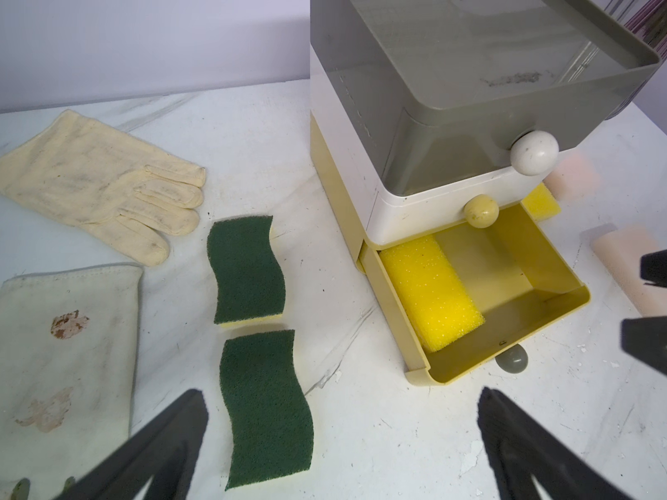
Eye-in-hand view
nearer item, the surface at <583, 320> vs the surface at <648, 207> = surface at <583, 320>
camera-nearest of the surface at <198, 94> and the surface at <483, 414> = surface at <483, 414>
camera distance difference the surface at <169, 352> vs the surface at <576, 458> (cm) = 23
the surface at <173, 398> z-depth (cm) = 27
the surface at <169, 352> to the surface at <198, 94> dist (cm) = 36
